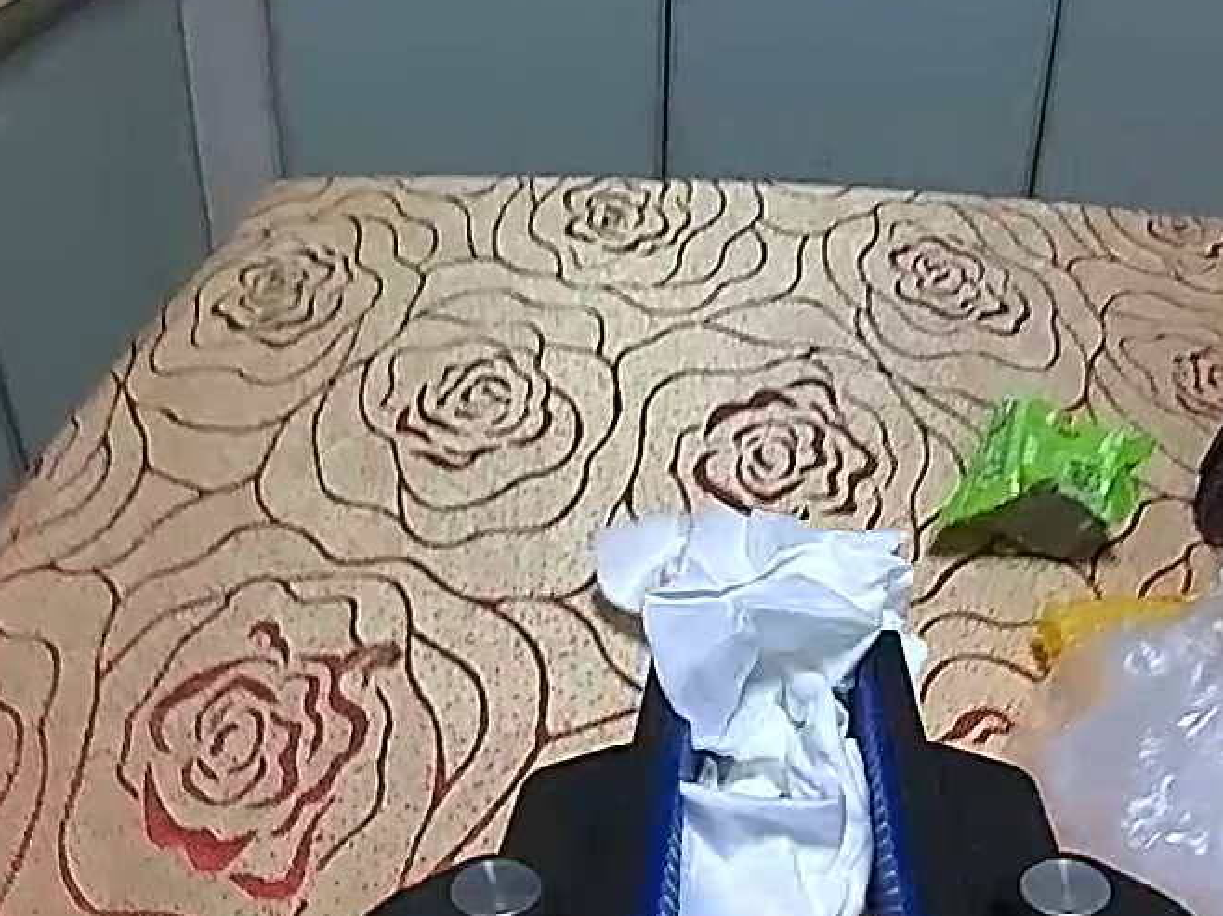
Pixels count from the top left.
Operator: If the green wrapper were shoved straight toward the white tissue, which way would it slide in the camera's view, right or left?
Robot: Left.
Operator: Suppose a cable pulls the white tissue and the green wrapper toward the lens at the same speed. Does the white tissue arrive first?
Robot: Yes.
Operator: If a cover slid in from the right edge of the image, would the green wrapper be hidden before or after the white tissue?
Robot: Before.
